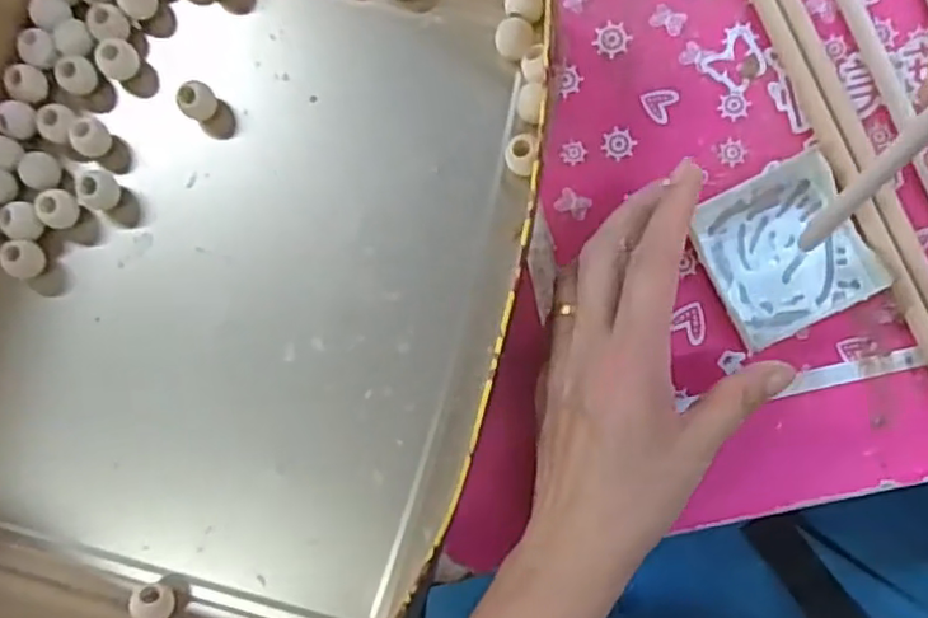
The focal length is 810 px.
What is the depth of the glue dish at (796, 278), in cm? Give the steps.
Endpoints: (749, 178), (825, 320)
Actual size ~ 7.9 cm
Apparent size = sqrt((825 - 749)**2 + (320 - 178)**2) = 161 px
Distance = focal length * actual size / apparent size = 810 * 7.9 / 161 = 39.7 cm
